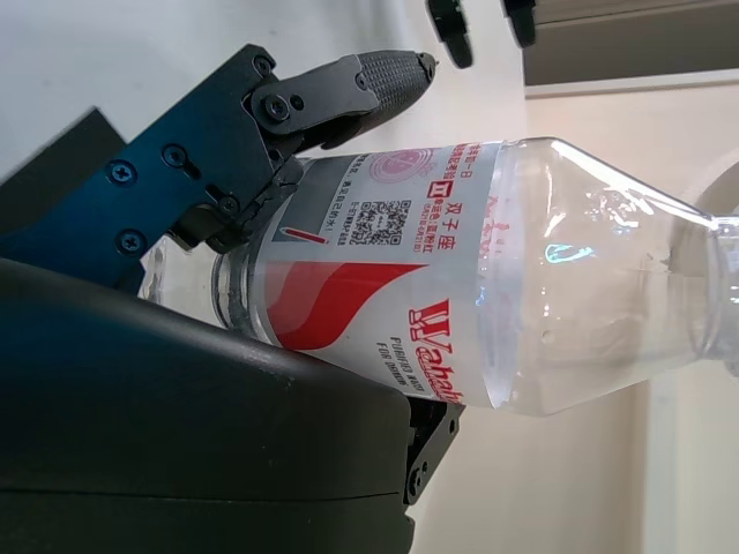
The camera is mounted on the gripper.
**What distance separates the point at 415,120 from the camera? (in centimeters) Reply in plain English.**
40.5 cm, roughly.

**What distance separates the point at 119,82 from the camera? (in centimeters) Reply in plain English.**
17.3 cm, roughly.

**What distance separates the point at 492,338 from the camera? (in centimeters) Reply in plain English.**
8.1 cm, roughly.

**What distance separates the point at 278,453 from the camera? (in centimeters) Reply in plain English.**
6.6 cm, roughly.

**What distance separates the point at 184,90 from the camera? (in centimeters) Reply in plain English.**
19.8 cm, roughly.

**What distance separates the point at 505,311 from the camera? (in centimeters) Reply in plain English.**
7.9 cm, roughly.

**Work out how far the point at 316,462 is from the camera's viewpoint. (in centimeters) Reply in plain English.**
Roughly 7.1 cm.

